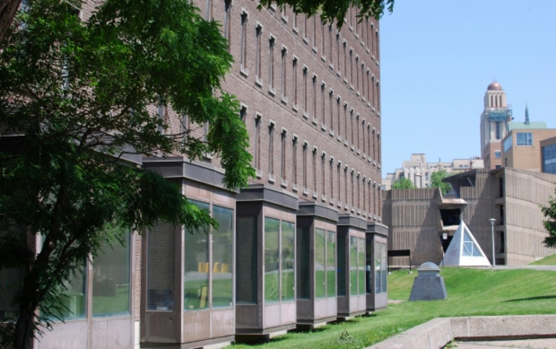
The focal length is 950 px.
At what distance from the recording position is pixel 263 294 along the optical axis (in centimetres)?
2625

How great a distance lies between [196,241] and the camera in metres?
21.7

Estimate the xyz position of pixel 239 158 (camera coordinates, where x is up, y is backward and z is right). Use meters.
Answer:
(0.24, -13.69, -0.55)

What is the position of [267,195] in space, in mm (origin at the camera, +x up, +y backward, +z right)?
(-598, -26562, -302)

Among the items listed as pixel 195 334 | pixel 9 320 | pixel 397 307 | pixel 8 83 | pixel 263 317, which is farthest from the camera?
pixel 397 307

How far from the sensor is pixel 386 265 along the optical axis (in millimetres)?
48875

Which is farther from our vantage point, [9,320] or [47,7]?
[9,320]

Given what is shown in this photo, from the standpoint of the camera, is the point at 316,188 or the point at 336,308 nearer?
the point at 336,308

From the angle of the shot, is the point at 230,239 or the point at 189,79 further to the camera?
the point at 230,239

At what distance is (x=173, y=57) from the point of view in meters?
11.8

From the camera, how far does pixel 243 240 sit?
25938 millimetres

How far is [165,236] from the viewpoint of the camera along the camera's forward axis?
20.9m

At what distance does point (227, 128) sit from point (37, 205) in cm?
318

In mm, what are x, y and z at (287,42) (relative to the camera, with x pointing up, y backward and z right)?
(5375, -38406, 403)

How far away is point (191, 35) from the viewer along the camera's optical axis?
1231cm

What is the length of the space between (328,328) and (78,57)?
24.6 metres

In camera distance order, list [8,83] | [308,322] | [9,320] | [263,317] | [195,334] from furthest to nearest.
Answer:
1. [308,322]
2. [263,317]
3. [195,334]
4. [9,320]
5. [8,83]

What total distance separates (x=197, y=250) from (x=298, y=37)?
2018 cm

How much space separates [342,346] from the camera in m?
17.3

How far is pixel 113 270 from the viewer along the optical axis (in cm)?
1730

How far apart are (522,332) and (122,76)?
28.3 feet

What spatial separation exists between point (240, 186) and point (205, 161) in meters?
11.9

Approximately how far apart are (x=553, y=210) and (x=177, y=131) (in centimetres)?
2996
